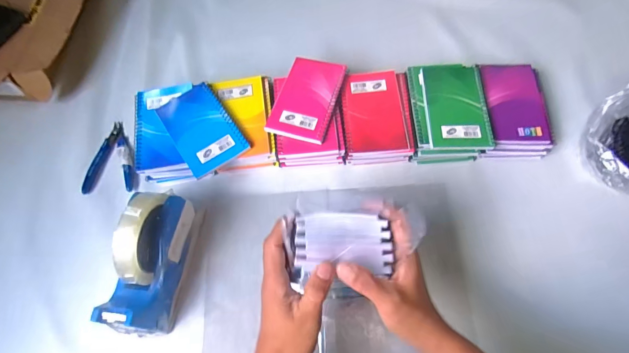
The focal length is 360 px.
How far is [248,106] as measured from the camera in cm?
51.0

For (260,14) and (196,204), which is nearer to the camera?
(196,204)

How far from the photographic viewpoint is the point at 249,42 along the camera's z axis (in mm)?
620

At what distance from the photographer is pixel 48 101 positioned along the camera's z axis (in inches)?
21.67

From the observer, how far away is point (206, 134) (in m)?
0.48

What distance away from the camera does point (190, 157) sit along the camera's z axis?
472mm

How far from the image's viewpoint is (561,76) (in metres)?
0.56

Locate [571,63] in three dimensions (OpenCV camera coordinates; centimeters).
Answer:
(40.6, -17.8, 56.8)

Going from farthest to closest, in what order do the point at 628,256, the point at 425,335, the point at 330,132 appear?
the point at 628,256 → the point at 330,132 → the point at 425,335

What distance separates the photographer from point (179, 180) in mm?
521

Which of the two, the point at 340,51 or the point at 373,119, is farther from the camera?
the point at 340,51

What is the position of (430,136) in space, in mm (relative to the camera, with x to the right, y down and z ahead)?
(153, -53, 478)

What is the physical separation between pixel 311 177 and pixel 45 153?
15.38 inches

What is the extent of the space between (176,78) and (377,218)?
16.89 inches

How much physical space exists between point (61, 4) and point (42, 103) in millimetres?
176

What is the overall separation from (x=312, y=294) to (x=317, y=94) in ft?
0.96

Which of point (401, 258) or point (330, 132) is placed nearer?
point (401, 258)

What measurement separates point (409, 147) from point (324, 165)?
0.12 metres

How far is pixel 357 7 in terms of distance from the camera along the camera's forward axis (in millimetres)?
622

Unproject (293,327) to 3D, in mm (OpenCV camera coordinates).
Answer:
(-18, 133, 316)

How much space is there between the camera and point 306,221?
34.5 cm

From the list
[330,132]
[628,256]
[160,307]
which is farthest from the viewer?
[628,256]

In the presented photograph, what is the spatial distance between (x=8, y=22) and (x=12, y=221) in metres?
0.31
